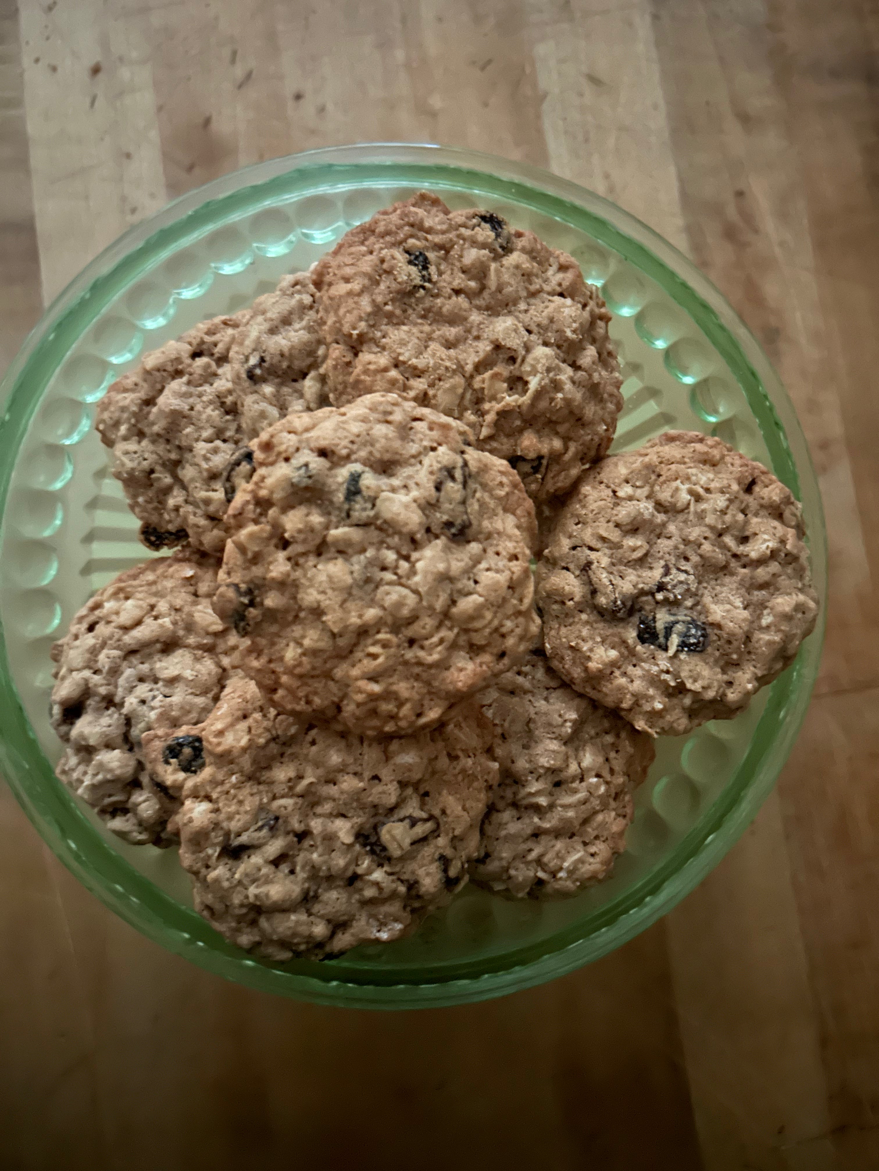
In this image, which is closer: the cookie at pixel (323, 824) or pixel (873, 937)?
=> the cookie at pixel (323, 824)
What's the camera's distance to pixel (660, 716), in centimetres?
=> ~30.3 centimetres
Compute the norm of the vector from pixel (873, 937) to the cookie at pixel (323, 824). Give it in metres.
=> ~0.230 metres
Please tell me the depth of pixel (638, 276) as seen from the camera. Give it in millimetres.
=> ~365 millimetres
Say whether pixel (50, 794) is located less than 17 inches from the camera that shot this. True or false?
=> true
